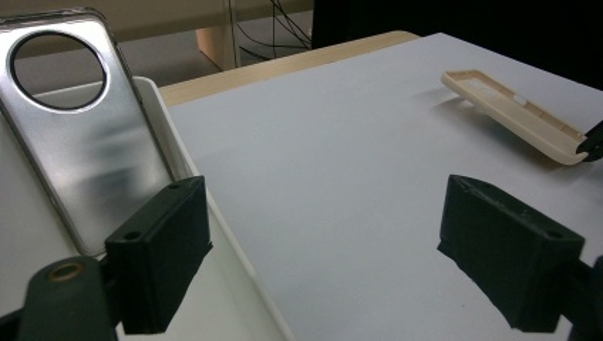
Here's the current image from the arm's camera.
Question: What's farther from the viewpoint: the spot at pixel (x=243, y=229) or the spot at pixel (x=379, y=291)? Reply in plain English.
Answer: The spot at pixel (x=243, y=229), by depth.

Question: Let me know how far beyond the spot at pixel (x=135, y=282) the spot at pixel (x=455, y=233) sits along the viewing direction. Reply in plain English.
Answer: 2.8 cm.

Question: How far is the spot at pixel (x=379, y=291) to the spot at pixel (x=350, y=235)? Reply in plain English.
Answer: Estimated: 5.0 cm.

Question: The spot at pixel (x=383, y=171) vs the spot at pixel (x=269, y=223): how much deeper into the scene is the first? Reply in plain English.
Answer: It's 5.3 cm farther away.

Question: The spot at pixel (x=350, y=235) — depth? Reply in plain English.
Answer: Its depth is about 25.3 cm.

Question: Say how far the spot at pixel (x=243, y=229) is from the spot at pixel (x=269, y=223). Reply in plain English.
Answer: roughly 2.1 cm

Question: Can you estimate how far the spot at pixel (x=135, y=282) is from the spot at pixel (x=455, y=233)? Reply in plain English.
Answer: It comes to 8.7 cm.

